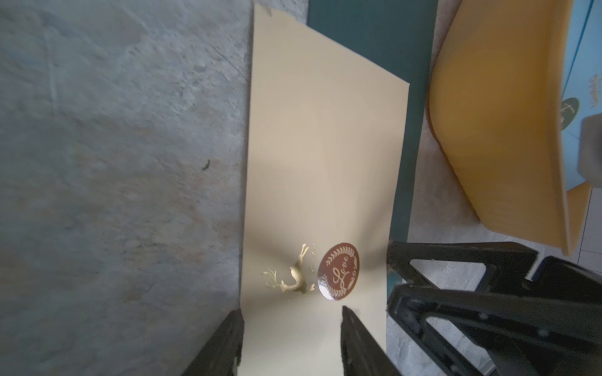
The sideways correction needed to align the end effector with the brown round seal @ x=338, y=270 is 3 centimetres to the right.
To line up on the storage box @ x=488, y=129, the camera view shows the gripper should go up.
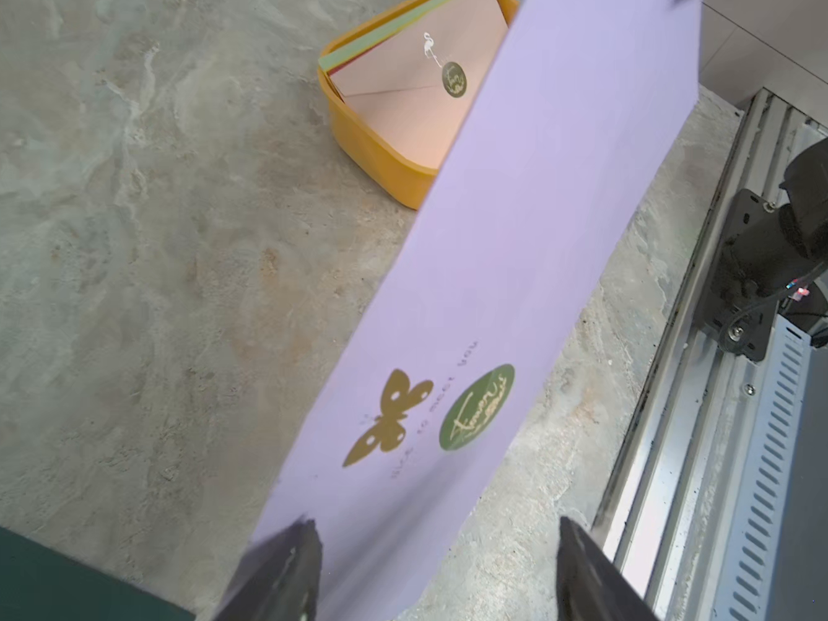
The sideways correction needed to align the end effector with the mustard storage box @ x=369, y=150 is 6 centimetres to the left.
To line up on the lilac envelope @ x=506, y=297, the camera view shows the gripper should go up.
